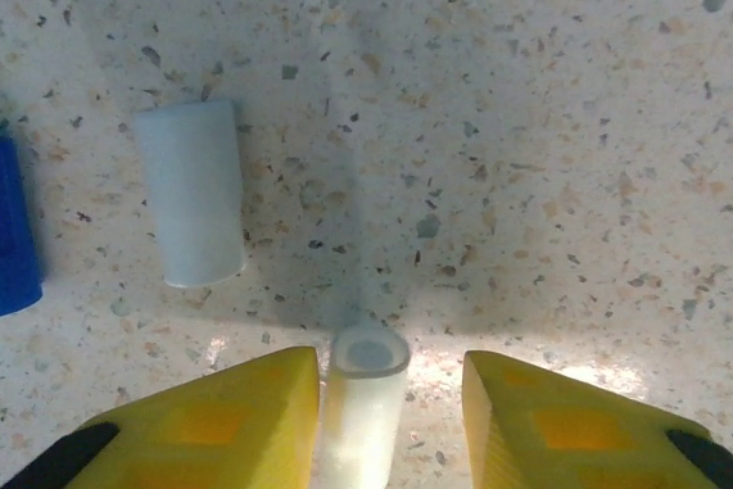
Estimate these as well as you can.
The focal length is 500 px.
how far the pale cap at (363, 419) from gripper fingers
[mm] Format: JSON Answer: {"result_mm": 13}
